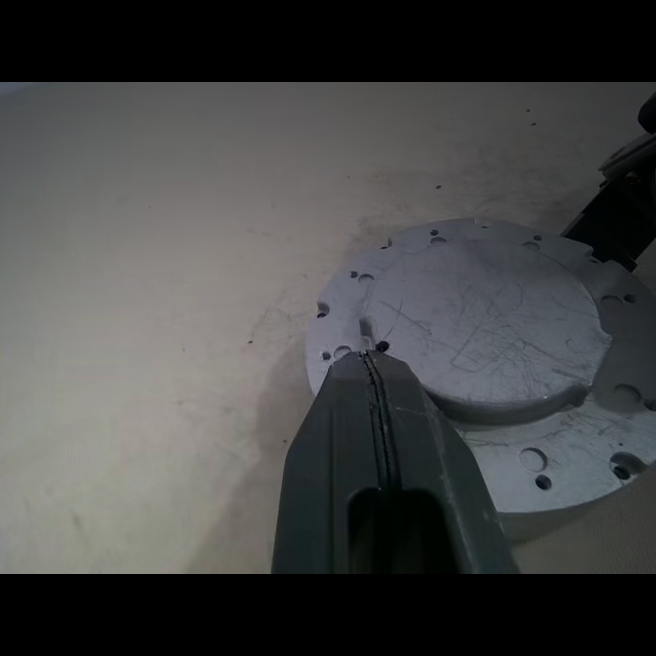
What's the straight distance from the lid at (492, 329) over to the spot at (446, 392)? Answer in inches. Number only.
0.9
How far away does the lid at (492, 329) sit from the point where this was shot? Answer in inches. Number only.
4.2
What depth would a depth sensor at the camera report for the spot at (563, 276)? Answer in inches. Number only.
4.6
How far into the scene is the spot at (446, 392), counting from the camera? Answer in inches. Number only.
3.8
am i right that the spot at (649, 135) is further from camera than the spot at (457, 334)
Yes
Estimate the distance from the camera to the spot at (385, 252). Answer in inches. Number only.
5.4
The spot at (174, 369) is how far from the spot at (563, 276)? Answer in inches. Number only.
5.3
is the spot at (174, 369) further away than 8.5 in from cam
No
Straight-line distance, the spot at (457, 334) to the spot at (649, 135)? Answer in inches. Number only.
4.1
